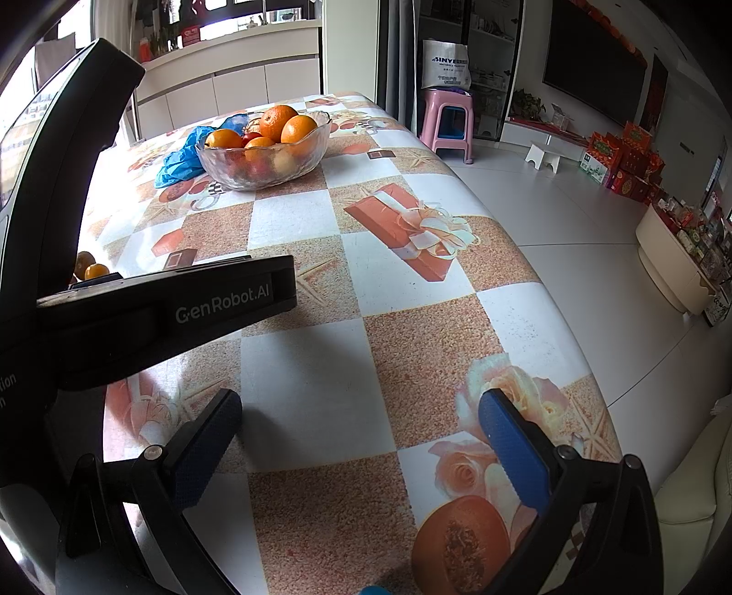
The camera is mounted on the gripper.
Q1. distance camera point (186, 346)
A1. 6.2cm

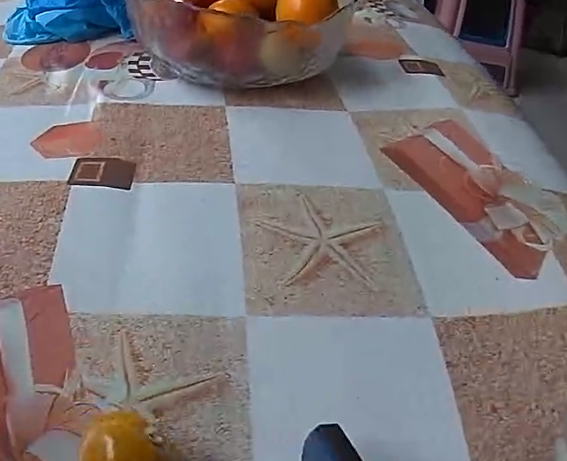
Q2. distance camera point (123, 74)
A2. 28.0cm

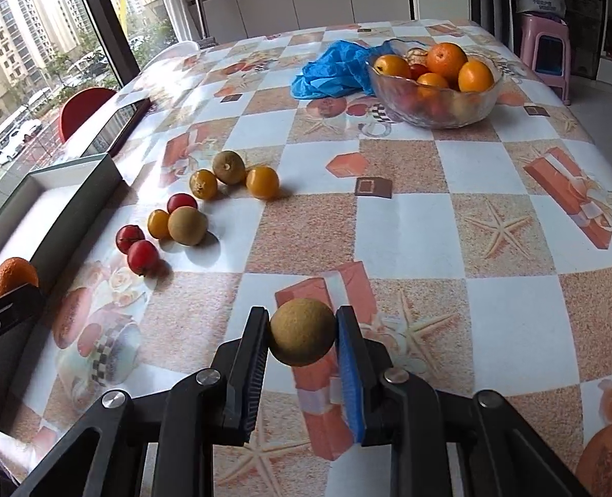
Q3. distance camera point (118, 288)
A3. 20.0cm

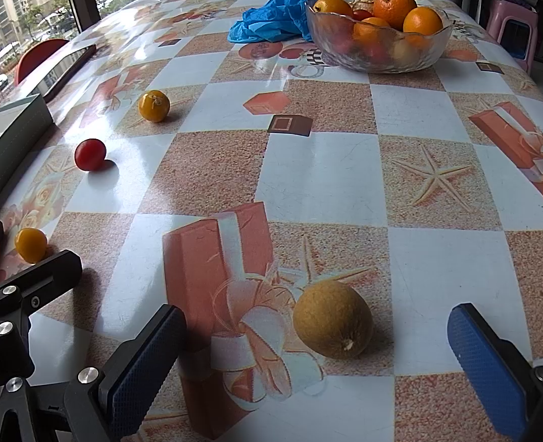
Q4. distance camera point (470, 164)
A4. 15.0cm

